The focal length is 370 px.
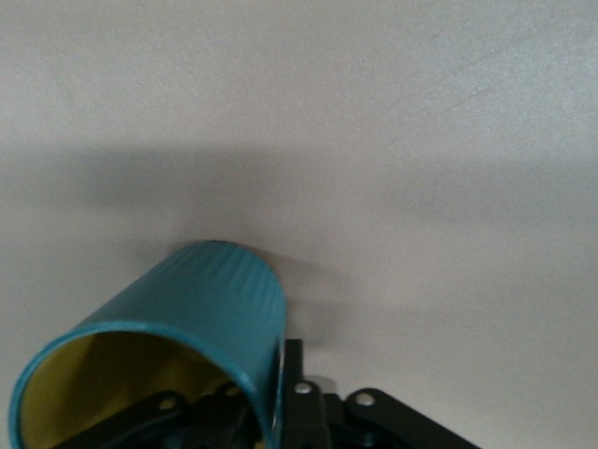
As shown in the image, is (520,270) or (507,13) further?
(520,270)

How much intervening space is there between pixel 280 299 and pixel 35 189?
0.446 ft

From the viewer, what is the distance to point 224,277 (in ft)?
0.499

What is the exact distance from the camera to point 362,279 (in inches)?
7.37

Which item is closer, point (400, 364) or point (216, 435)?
point (216, 435)

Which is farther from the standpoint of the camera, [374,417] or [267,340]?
[267,340]

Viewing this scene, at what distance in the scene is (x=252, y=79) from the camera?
166mm

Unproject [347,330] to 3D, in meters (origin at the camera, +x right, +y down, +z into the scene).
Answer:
(0.025, 0.055, 0.195)

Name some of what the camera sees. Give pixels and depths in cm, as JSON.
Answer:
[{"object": "cup", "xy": [198, 303], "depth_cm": 12.8}]

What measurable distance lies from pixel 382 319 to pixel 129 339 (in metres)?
0.124

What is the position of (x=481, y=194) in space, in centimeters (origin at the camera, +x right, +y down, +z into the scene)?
(8.5, -1.4, 17.2)

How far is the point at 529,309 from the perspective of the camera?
0.183m

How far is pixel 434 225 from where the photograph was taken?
0.178 m

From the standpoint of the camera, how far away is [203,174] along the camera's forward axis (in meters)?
0.178

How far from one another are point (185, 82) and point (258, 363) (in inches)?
4.90

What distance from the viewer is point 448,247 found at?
18.0 cm

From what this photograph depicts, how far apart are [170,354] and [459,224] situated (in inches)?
6.35

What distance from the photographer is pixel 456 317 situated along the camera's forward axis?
0.614 feet
